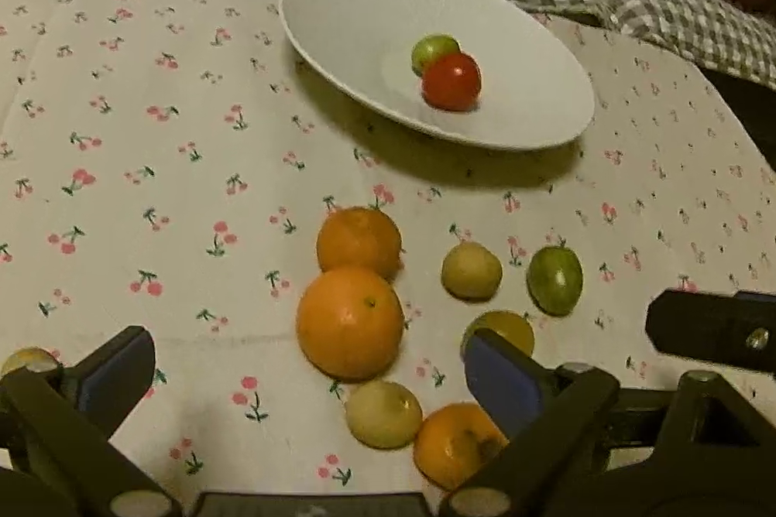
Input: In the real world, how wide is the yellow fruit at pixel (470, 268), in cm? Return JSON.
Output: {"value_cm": 2.9}
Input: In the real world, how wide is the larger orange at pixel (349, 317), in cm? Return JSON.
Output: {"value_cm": 4.0}
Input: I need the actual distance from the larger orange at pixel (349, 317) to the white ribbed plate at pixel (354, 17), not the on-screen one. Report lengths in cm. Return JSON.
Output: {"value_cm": 24.5}
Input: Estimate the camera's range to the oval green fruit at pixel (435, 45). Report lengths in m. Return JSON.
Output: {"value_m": 0.363}
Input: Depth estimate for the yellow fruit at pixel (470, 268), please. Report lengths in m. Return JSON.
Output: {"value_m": 0.253}
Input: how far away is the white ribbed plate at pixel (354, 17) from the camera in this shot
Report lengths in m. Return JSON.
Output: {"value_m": 0.384}
